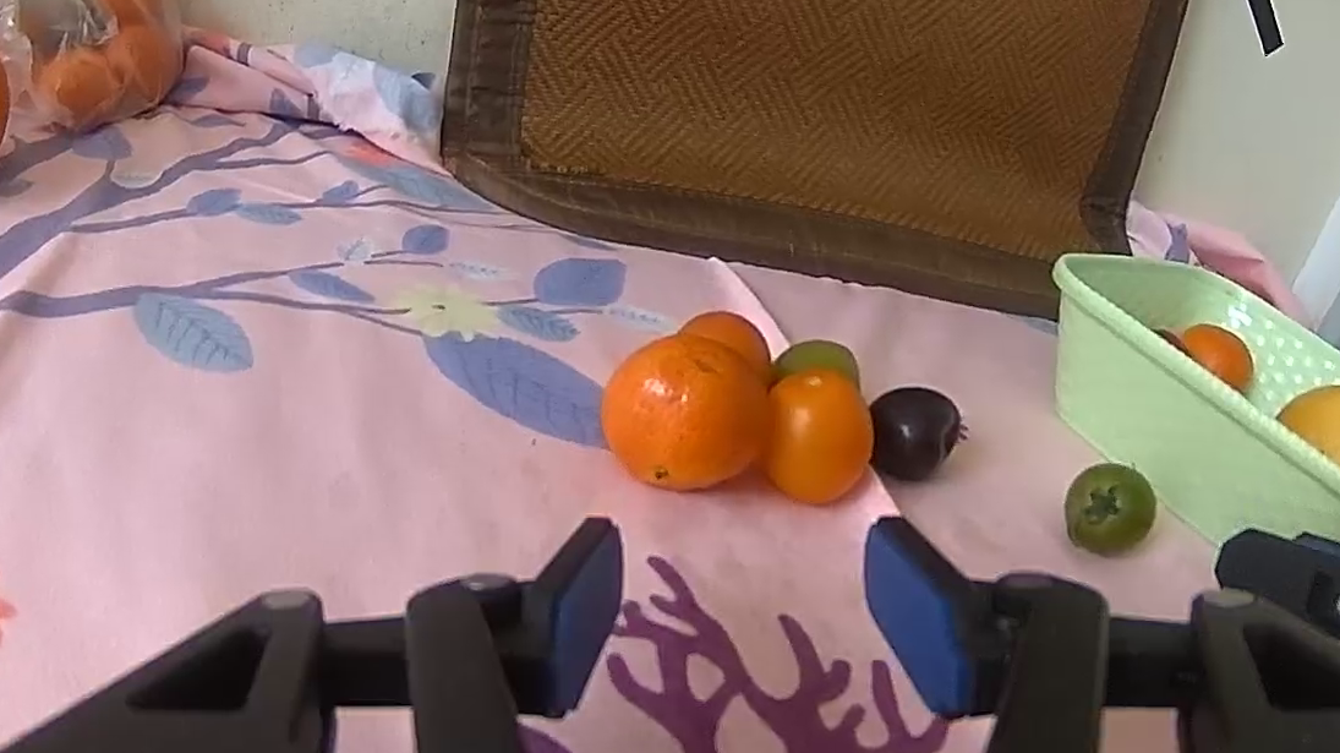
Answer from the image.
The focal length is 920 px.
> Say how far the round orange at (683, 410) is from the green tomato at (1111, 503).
About 13.1 cm.
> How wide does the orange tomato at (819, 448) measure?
About 2.7 cm.
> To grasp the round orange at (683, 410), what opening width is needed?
About 4.0 cm.
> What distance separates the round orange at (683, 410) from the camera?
About 20.9 cm.
